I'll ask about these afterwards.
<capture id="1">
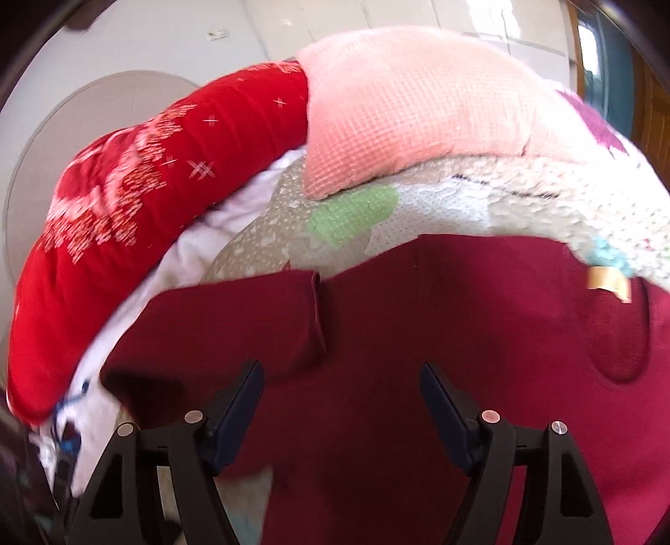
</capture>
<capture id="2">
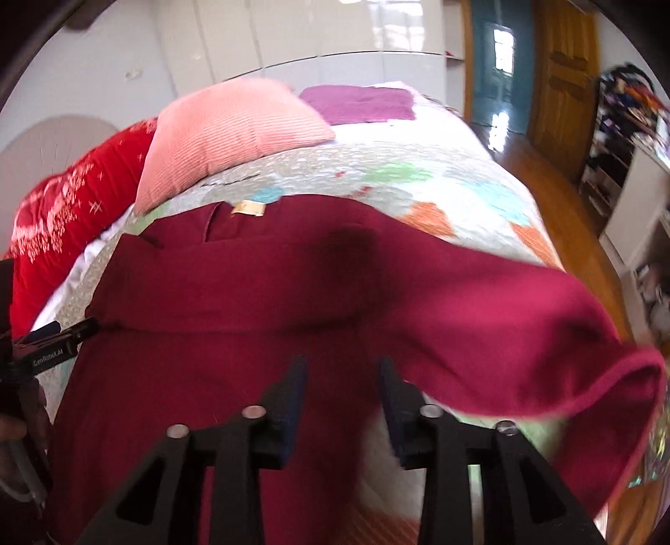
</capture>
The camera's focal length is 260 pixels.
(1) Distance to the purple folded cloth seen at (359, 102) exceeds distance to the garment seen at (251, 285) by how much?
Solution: 0.381 metres
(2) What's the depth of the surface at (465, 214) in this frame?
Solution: 0.244 metres
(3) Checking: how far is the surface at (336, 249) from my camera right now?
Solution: 0.193 metres
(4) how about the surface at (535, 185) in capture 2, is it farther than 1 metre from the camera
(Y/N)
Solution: Y
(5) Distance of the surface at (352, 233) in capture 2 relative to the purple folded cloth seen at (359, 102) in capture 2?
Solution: 0.590 metres
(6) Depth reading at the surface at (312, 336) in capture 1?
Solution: 0.154 metres
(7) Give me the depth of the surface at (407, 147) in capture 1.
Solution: 0.215 metres
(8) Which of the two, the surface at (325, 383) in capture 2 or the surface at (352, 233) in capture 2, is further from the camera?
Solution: The surface at (352, 233) in capture 2
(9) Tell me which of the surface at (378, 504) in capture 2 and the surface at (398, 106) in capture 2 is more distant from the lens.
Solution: The surface at (398, 106) in capture 2
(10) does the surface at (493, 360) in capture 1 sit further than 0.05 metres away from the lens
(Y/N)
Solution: Y
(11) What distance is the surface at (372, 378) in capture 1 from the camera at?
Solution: 0.135 metres
